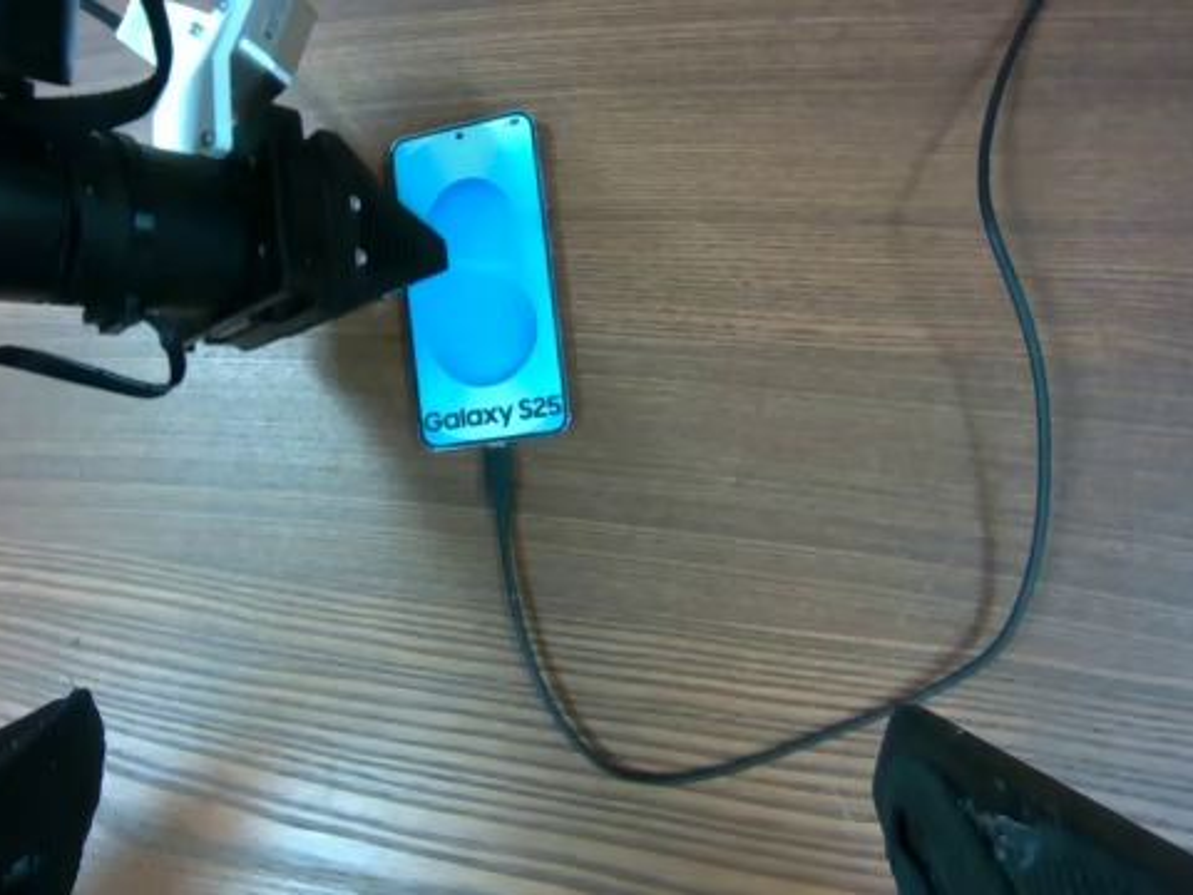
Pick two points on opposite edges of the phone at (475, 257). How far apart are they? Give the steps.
True size ≈ 14.6 cm
Edge pixels: (459, 126), (498, 442)
Size in pixels = √((498 - 459)² + (442 - 126)²) = 318 px
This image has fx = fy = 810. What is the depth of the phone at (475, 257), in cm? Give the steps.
Depth = focal length × true size / size in pixels = 810 × 14.6 / 318 = 37.2 cm
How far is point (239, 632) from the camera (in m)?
0.396
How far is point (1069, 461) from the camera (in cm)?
31.4
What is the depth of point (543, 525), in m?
0.363
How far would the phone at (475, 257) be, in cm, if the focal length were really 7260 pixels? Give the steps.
Depth = focal length × true size / size in pixels = 7260 × 14.6 / 318 = 333.3 cm
